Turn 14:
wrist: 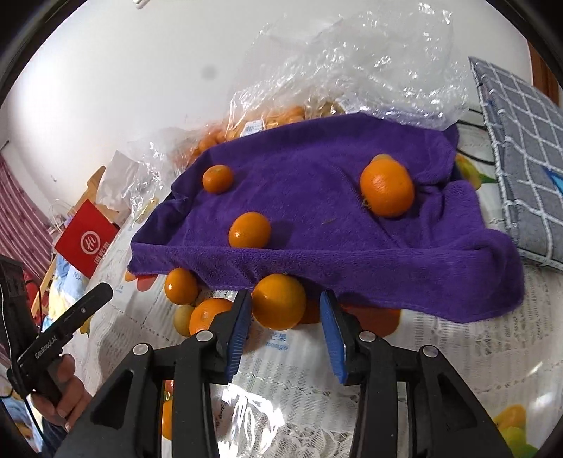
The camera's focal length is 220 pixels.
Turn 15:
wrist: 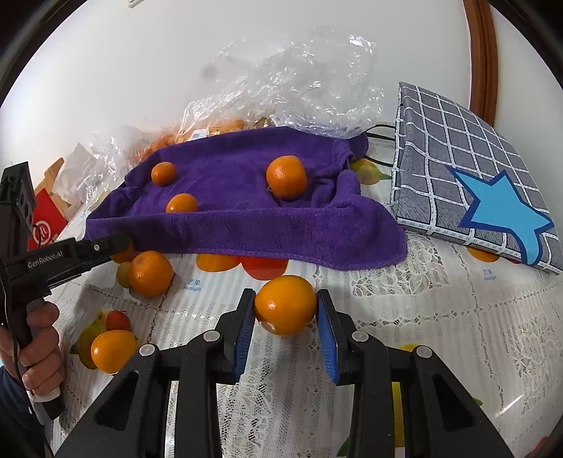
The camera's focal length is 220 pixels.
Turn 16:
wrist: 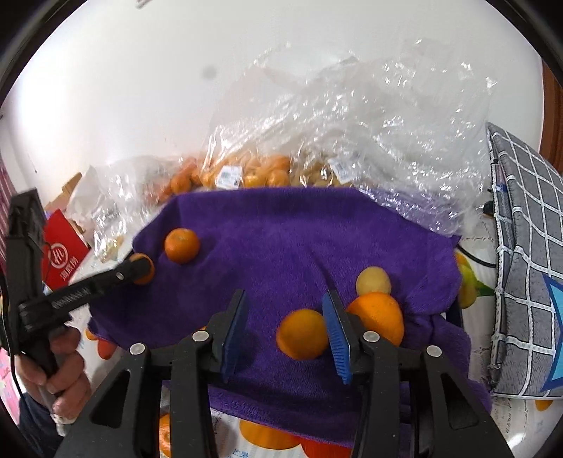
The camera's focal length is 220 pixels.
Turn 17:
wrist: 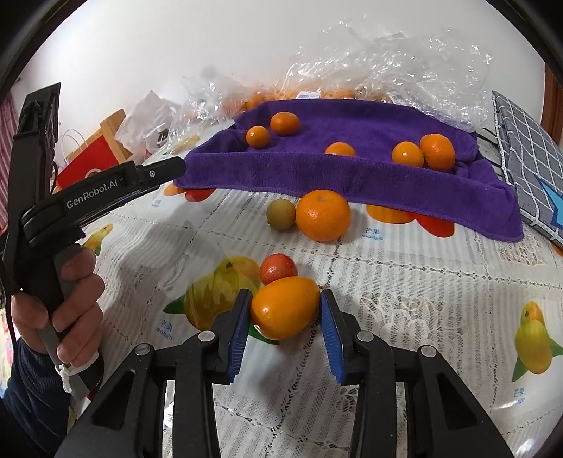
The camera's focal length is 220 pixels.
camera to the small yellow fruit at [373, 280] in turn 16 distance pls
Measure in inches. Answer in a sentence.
From where the picture was taken, the small yellow fruit at [373, 280] in turn 16 is about 5.6 inches away.
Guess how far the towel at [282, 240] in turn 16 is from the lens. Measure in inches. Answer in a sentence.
Seen from the camera, the towel at [282, 240] in turn 16 lies at a depth of 8.8 inches.
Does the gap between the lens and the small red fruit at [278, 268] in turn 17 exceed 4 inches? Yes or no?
Yes.
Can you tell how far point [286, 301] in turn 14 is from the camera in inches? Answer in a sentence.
Point [286, 301] in turn 14 has a depth from the camera of 4.5 inches.
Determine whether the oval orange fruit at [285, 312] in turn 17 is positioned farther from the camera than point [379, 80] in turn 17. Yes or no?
No.
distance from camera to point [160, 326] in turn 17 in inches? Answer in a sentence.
Point [160, 326] in turn 17 has a depth from the camera of 5.1 inches.
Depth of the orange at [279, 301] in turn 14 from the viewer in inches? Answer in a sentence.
The orange at [279, 301] in turn 14 lies at roughly 4.5 inches from the camera.
